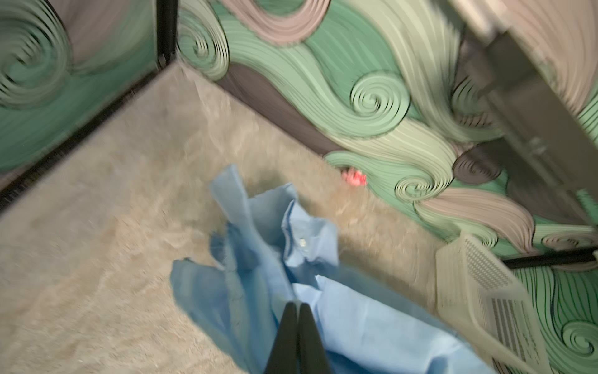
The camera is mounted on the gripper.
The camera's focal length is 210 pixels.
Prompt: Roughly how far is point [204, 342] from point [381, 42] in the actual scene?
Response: About 554 mm

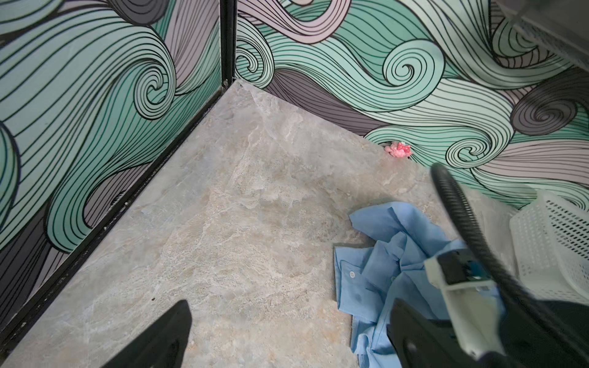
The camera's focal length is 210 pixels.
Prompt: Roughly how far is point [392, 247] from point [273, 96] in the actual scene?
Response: About 483 mm

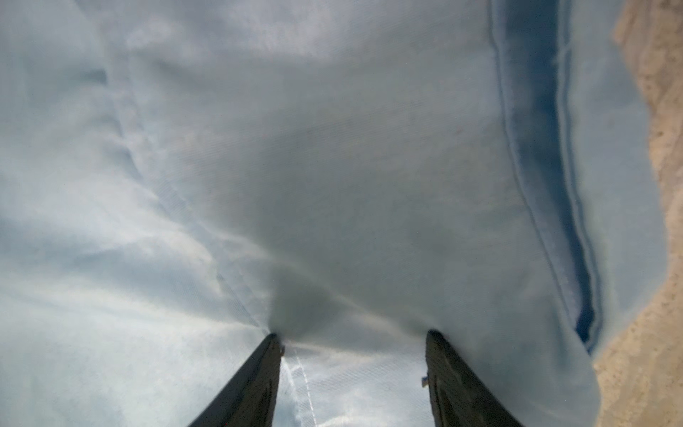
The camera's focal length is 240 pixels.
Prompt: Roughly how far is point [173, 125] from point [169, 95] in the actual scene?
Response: About 8 mm

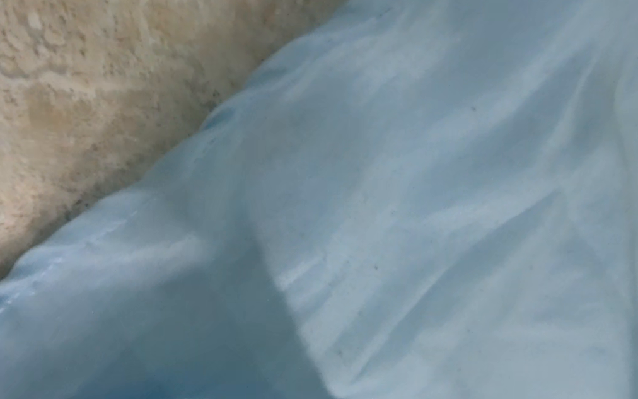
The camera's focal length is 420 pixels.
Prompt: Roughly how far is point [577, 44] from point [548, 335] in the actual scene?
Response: About 120 mm

